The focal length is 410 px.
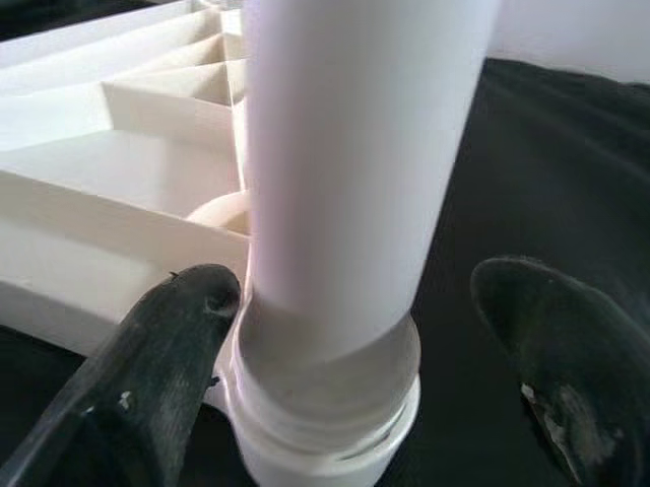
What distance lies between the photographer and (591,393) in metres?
0.064

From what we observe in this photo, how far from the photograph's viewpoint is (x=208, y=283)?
0.082m

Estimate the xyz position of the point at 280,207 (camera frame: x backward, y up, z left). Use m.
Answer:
(-0.062, 0.005, 0.007)

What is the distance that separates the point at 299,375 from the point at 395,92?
0.187 ft

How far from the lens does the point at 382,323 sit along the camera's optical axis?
0.072m

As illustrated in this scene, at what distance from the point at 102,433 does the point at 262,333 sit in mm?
33

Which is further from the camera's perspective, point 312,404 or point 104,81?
point 104,81

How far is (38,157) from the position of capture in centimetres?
23.8

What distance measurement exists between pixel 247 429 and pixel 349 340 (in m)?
0.035

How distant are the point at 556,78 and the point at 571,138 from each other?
147mm

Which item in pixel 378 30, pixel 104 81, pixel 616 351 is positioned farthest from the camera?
pixel 104 81

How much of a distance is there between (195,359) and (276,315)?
1.6 centimetres

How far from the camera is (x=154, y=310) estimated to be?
70 mm

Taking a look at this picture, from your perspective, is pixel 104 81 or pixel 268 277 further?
pixel 104 81

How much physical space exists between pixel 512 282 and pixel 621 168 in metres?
0.231

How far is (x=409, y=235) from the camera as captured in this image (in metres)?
0.061

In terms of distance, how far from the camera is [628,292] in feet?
0.557

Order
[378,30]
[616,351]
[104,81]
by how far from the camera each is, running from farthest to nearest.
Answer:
[104,81] → [616,351] → [378,30]

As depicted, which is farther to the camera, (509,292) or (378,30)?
(509,292)

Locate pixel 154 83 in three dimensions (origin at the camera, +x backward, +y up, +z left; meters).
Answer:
(-0.286, 0.108, 0.118)

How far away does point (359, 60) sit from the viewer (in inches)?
1.73

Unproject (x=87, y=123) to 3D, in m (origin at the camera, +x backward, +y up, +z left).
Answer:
(-0.262, 0.073, 0.150)

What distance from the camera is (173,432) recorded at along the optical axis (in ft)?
0.212
